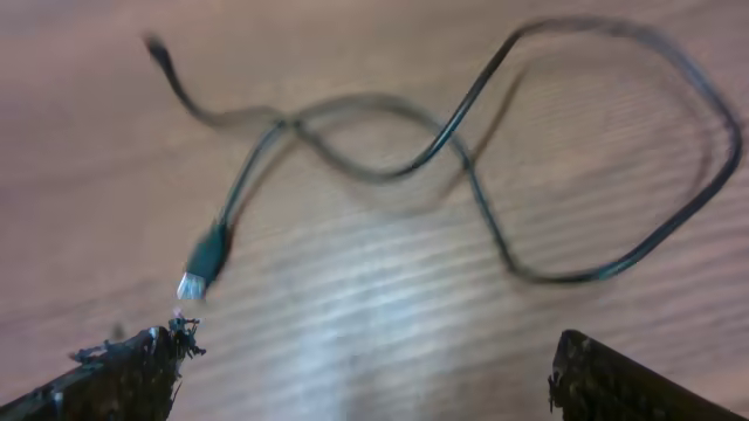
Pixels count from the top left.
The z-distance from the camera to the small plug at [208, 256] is 244 mm.
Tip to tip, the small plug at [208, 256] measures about 52 mm.
